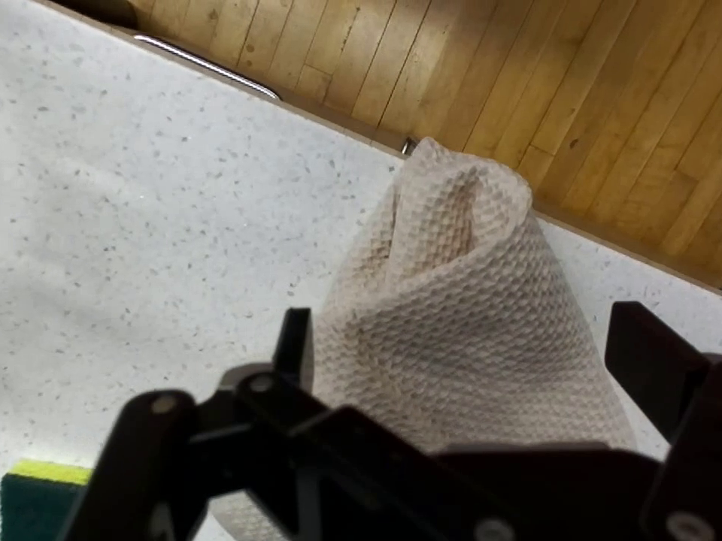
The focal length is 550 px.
Roughly how far is the towel at column 458, row 354 from the speckled white countertop at column 172, row 225 in the actual scene? Roughly is fine. Use a full sentence.
=> The towel at column 458, row 354 and the speckled white countertop at column 172, row 225 sit about 142 mm from each other.
What's the camera's distance to the speckled white countertop at column 172, row 225? Roughly is fine. Use a full sentence.
=> From the viewpoint of this photo, the speckled white countertop at column 172, row 225 is 253 mm away.
Tell me the distance from the camera to the towel at column 458, row 354. Roughly is fine. Use a full sentence.
=> Seen from the camera, the towel at column 458, row 354 lies at a depth of 241 mm.
Estimate how far from the lens the point at column 434, row 161 is. Roughly is fine. Use a full sentence.
=> In this image, the depth of the point at column 434, row 161 is roughly 238 mm.
The point at column 633, row 78 or the point at column 529, row 394, which one's closer? Use a full sentence.
=> Between the point at column 529, row 394 and the point at column 633, row 78, the lens is nearest to the point at column 529, row 394.
